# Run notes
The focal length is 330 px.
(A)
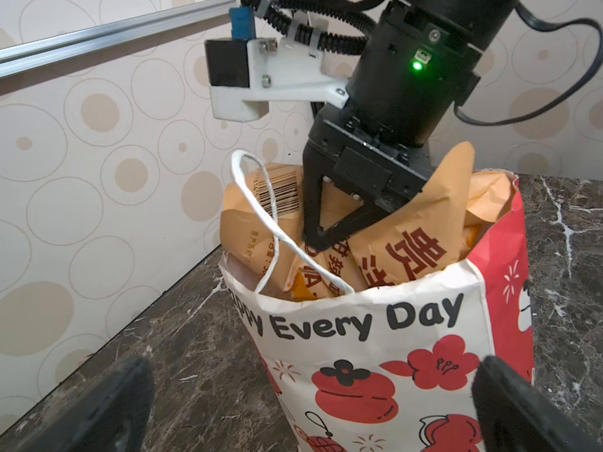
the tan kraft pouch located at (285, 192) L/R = Left
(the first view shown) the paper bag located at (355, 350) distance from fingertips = 0.104 meters
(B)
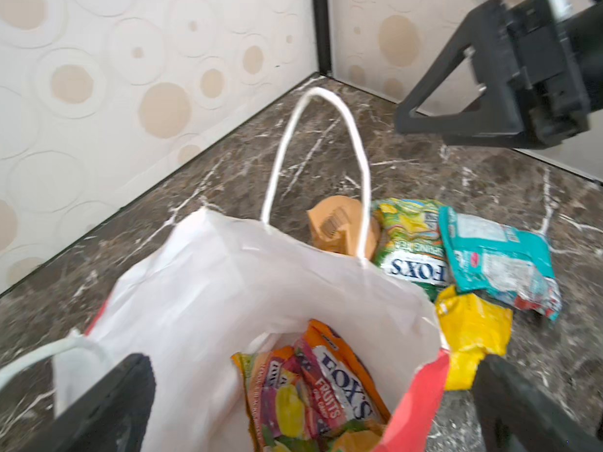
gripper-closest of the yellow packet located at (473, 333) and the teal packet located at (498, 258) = The yellow packet
